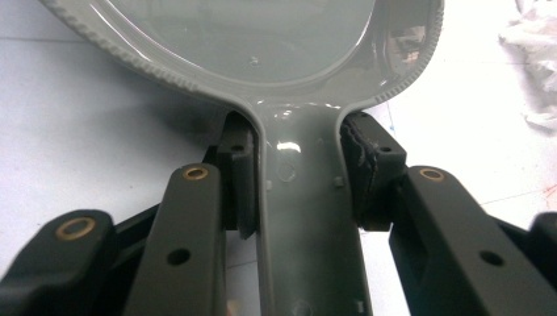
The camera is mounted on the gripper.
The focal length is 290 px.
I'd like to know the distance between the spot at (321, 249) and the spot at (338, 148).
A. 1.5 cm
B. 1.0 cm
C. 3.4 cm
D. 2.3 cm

C. 3.4 cm

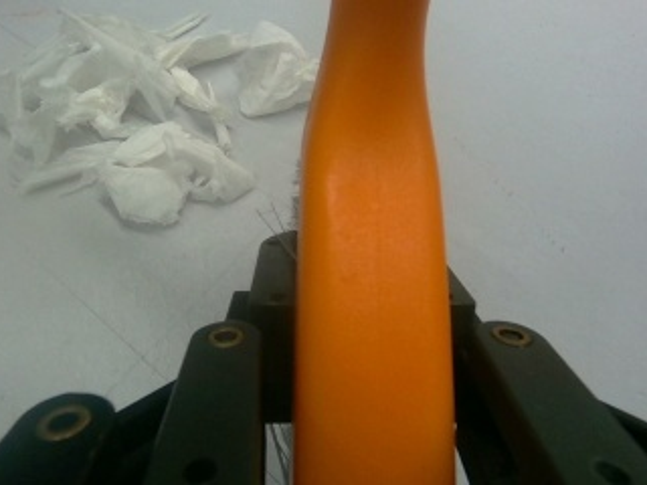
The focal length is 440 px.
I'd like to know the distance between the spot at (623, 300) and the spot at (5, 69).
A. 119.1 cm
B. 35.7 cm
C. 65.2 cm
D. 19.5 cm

B. 35.7 cm

